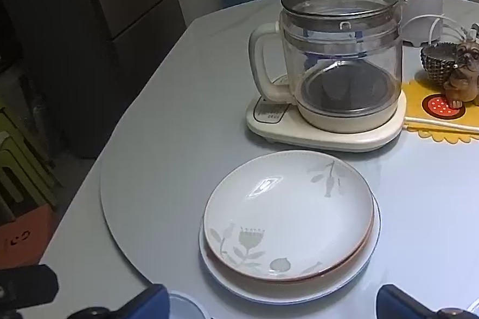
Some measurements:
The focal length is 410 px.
(1) Does the white bowl at (289, 215) fit in 0.08 m of space side to side?
Solution: no
(2) Say the depth of the dog figurine at (464, 85). (in metres) A rough figure will do. Digits only.
Solution: 0.56
(3) How far away does the white bowl at (289, 215) sit from the point where this was shot in metres? A rough figure will do. Digits only.
Solution: 0.47
